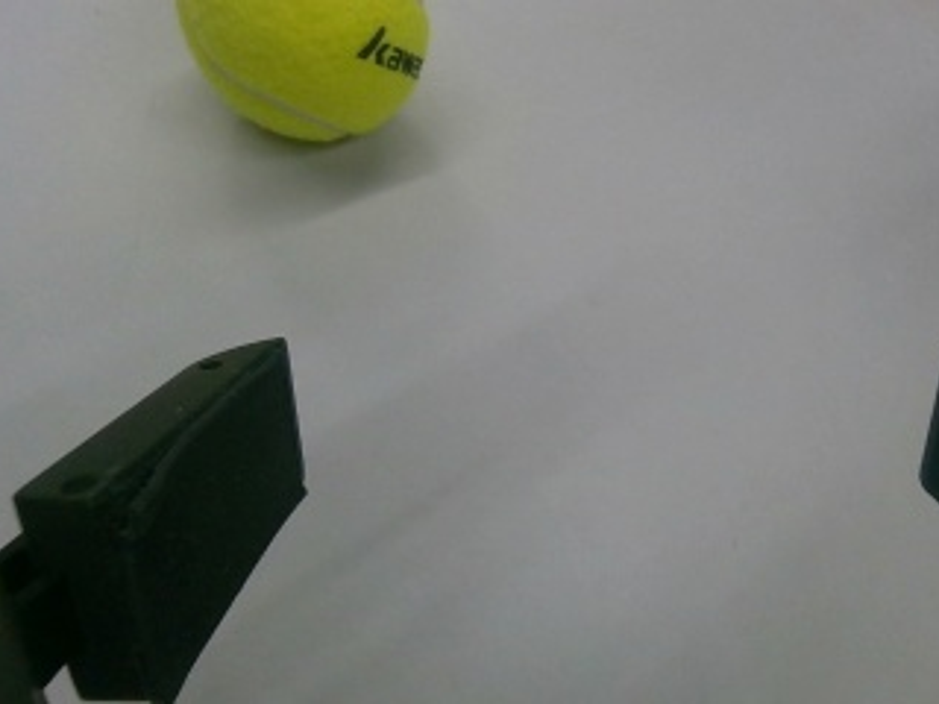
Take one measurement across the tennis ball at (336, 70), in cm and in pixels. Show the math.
Actual span ≈ 5.6 cm
Endpoints: (203, 70), (421, 70)
Span in pixels = 421 - 203 = 218 px
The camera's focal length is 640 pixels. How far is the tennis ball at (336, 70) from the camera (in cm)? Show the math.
Depth = focal length * actual span / span in pixels = 640 * 5.6 / 218 = 16.4 cm
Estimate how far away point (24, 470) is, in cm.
13.9
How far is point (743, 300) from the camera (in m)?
0.218
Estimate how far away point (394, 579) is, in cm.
14.9
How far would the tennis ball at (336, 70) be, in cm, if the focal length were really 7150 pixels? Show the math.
Depth = focal length * actual span / span in pixels = 7150 * 5.6 / 218 = 183.7 cm
